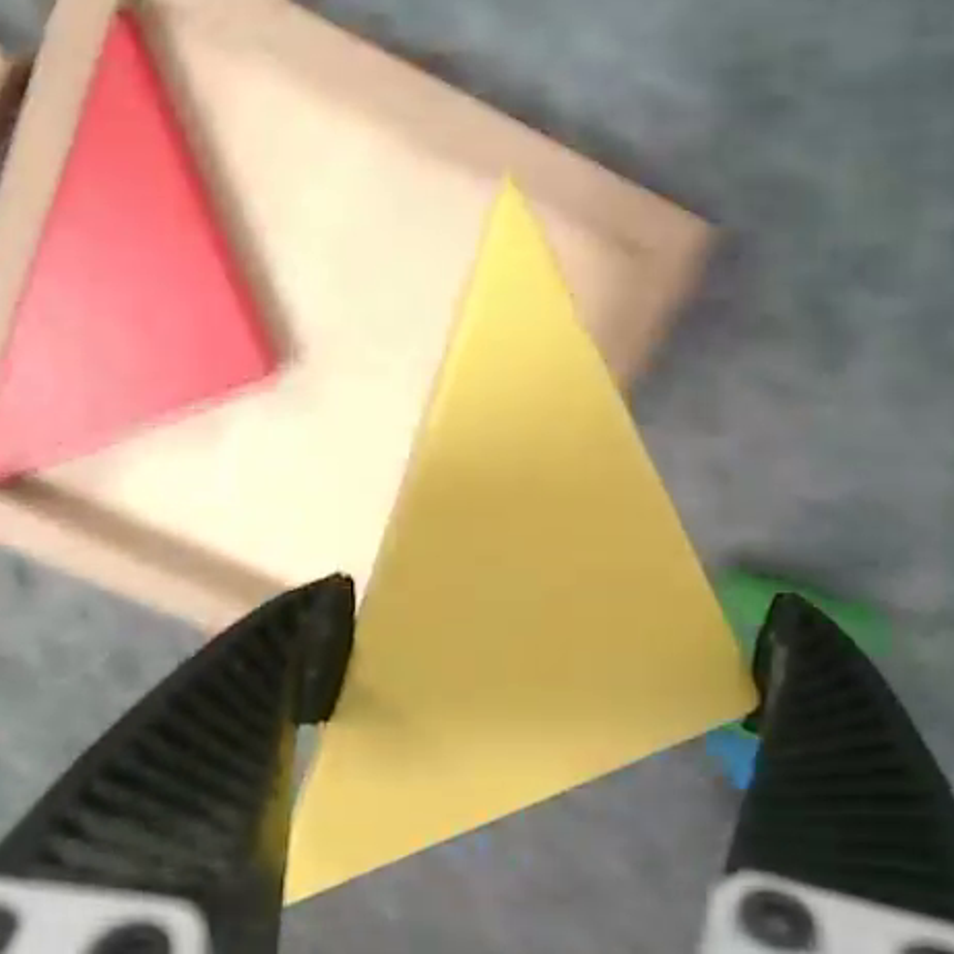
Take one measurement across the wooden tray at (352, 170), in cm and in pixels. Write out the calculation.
True size ~ 12.2 cm
Opposite edges: (176, 615), (406, 66)
Size in the image = sqrt((406 - 176)**2 + (615 - 66)**2) = 595 px
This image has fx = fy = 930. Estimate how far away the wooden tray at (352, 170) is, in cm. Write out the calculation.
Distance from the camera = focal length * true size / size in the image = 930 * 12.2 / 595 = 19.1 cm
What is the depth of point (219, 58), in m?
0.173
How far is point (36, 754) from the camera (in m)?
0.226
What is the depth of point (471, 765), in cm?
11.7
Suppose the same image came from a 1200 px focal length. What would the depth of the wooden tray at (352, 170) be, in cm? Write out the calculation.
Distance from the camera = focal length * true size / size in the image = 1200 * 12.2 / 595 = 24.6 cm
